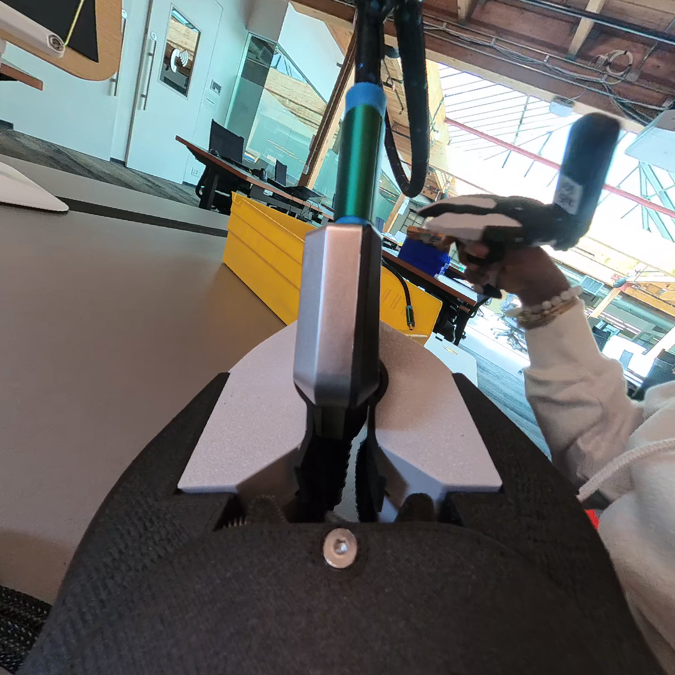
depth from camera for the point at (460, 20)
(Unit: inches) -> 136.4
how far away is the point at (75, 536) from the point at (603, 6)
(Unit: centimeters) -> 485.6
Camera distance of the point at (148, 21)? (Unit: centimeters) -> 365.3
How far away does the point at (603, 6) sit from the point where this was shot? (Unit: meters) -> 2.770
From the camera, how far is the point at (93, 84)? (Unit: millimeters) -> 3539
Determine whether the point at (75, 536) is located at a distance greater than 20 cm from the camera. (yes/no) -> No
